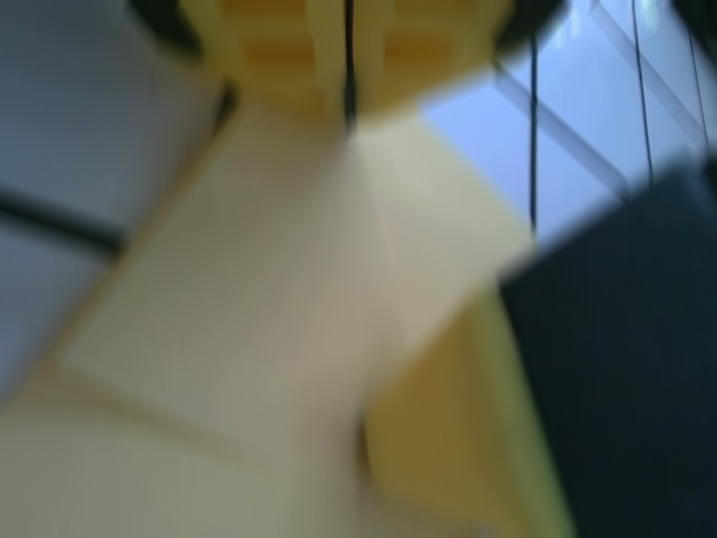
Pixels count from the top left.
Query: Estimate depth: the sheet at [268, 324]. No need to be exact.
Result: 0.08 m
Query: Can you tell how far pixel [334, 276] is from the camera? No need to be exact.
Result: 0.09 m
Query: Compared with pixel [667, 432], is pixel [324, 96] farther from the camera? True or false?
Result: true
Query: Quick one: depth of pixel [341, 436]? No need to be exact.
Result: 0.09 m
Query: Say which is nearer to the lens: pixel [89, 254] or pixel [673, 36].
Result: pixel [89, 254]
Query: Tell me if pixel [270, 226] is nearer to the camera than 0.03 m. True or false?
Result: false
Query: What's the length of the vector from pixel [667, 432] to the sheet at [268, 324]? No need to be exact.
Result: 0.06 m
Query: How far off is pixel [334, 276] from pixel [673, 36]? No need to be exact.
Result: 0.35 m
